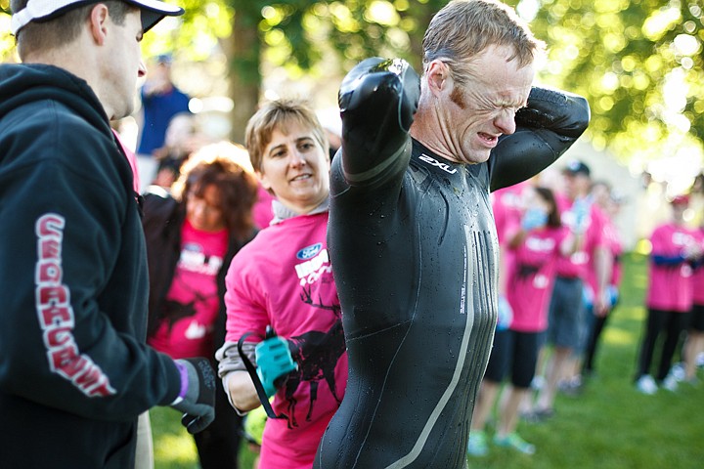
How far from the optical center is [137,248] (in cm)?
168

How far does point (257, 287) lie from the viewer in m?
2.55

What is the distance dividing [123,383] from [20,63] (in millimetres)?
791

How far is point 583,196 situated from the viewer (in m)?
7.44

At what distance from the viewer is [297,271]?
257 centimetres

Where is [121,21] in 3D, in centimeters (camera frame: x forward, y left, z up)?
(174, 54, 50)

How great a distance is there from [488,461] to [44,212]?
4.83 metres

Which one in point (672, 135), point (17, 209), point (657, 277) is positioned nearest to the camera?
point (17, 209)

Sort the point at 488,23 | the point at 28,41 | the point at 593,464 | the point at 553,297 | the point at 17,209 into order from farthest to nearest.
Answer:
1. the point at 553,297
2. the point at 593,464
3. the point at 488,23
4. the point at 28,41
5. the point at 17,209

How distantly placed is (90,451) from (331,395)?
0.99 meters

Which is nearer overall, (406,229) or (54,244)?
(54,244)

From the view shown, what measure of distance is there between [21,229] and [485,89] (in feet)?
3.98

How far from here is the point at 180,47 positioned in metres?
12.9

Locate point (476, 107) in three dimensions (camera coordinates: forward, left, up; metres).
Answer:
(2.04, -0.34, 0.35)

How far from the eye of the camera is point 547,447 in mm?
6074

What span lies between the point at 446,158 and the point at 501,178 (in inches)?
19.9

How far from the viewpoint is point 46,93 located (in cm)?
159

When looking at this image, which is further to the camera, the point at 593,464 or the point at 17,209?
the point at 593,464

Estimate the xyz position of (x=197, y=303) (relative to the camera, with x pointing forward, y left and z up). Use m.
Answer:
(3.94, 0.82, -0.36)

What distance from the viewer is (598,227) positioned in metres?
7.48

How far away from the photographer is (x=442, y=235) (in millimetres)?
1975

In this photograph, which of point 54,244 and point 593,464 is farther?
point 593,464

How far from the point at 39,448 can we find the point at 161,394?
27 cm
